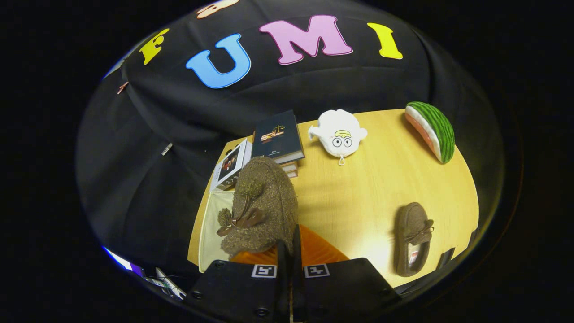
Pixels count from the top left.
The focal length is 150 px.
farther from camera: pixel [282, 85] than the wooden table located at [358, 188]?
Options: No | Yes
Yes
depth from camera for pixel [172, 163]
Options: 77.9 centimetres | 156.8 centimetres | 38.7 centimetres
77.9 centimetres
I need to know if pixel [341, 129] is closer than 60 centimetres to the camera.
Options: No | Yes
Yes
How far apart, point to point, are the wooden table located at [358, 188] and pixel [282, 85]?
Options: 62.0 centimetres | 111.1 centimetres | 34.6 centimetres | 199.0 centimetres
62.0 centimetres
